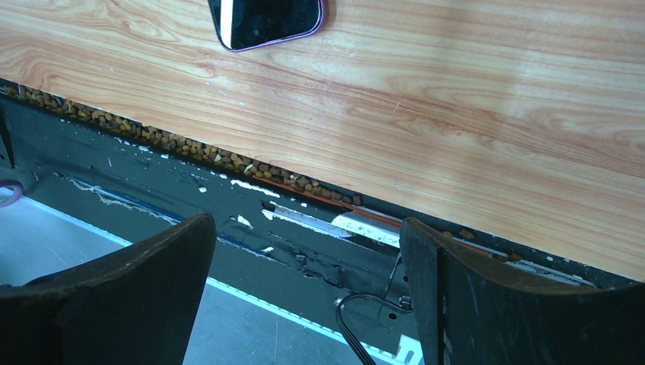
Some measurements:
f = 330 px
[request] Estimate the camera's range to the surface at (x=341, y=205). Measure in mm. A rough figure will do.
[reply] 240
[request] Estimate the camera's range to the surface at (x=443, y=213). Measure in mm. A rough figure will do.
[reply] 206
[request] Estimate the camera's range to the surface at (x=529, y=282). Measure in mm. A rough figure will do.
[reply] 71
